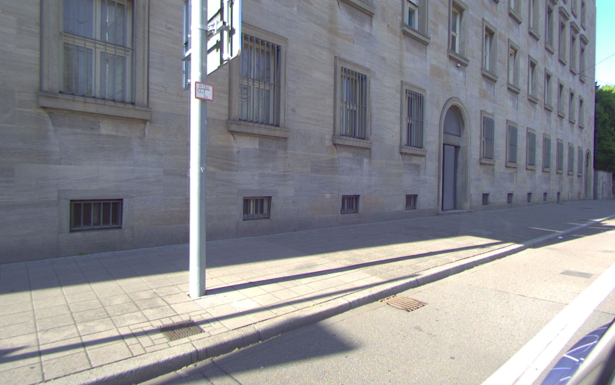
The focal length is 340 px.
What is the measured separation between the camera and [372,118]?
10.9 meters

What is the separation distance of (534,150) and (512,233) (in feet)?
46.5

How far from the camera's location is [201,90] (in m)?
4.10

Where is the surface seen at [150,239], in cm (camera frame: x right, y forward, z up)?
(-300, 650, -85)

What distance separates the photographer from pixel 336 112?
32.0 ft

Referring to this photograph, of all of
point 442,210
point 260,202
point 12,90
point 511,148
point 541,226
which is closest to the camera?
point 12,90

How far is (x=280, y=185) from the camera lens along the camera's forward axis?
28.1 ft

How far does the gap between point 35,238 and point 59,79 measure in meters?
2.52

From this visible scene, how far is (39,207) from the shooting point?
5.37 metres

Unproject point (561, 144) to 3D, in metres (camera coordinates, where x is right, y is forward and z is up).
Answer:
(18.38, 25.41, 3.34)

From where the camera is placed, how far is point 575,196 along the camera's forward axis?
93.9 feet

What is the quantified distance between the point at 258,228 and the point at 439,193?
8.67 meters

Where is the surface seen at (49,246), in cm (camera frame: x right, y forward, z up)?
(-416, 546, -84)

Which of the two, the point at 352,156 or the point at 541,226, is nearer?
the point at 352,156

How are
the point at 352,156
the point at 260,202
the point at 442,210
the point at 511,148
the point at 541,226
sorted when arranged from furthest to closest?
the point at 511,148
the point at 442,210
the point at 541,226
the point at 352,156
the point at 260,202

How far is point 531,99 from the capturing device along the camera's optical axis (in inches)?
824

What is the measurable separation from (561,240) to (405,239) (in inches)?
194

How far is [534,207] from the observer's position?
1891 cm

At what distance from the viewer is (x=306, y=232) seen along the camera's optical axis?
870 cm

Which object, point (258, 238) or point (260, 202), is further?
point (260, 202)

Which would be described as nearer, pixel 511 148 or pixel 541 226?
pixel 541 226

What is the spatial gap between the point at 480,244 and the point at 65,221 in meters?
8.46

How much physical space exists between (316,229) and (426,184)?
606 centimetres
